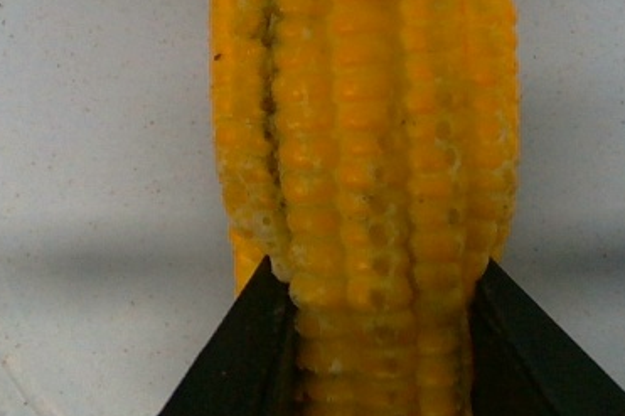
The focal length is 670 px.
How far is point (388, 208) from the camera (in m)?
0.080
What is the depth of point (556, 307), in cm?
12.8
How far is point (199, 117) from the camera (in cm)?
12.9
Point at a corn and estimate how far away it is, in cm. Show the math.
Position in the image: (368, 103)
Endpoints: (211, 101), (518, 101)
Span in pixels = 518 − 211 = 307 px
True span ≈ 3.9 cm
Distance from the camera = focal length × true span / span in pixels = 670 × 3.9 / 307 = 8.5 cm
